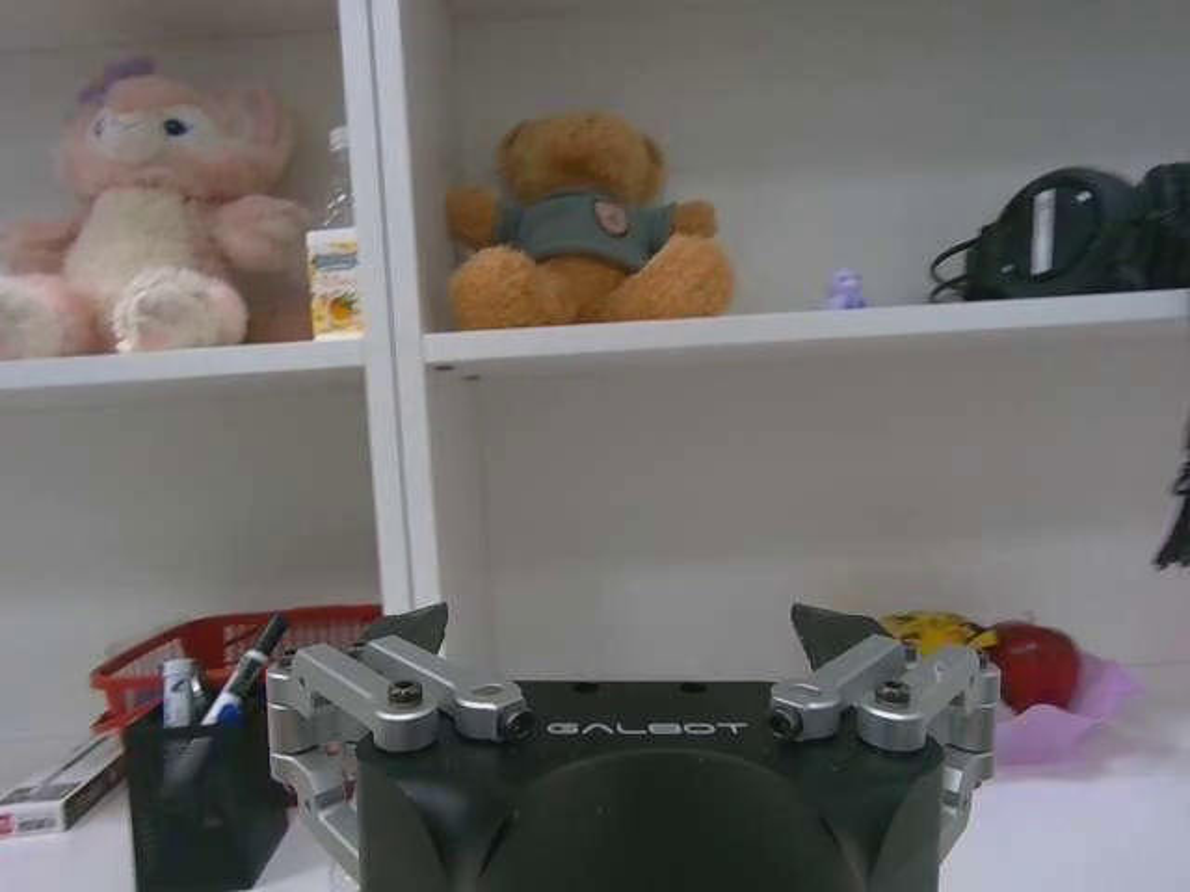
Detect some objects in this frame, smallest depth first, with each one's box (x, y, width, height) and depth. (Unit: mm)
black mesh pen holder: [125, 702, 163, 190], 456 mm
black headphones: [930, 167, 214, 134], 511 mm
purple paper: [995, 654, 147, 112], 529 mm
red plastic basket: [91, 604, 290, 128], 533 mm
white cardboard box: [0, 734, 125, 106], 552 mm
small purple figurine: [827, 269, 39, 41], 555 mm
clear plastic bottle: [322, 126, 31, 103], 566 mm
brown teddy bear: [446, 113, 287, 216], 575 mm
pink plush toy: [0, 69, 307, 290], 585 mm
red apple: [987, 621, 93, 91], 602 mm

